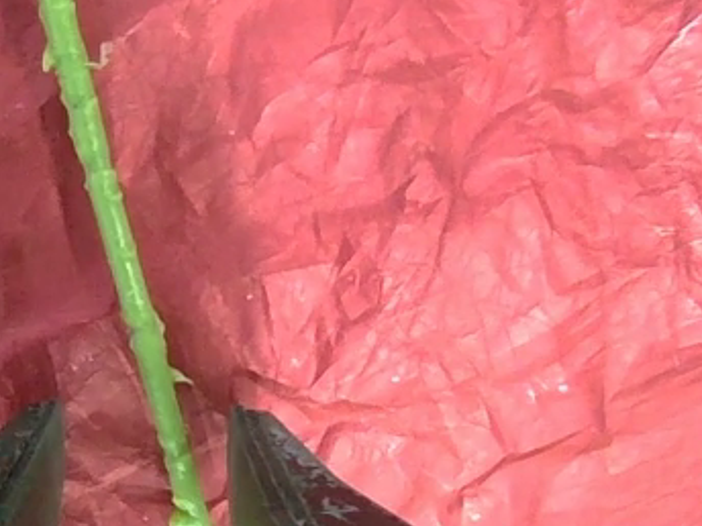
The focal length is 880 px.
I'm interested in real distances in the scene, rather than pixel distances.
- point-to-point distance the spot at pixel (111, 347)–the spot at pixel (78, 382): 0.008 m
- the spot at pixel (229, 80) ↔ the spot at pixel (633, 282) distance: 0.079 m
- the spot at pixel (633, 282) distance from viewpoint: 0.164 m
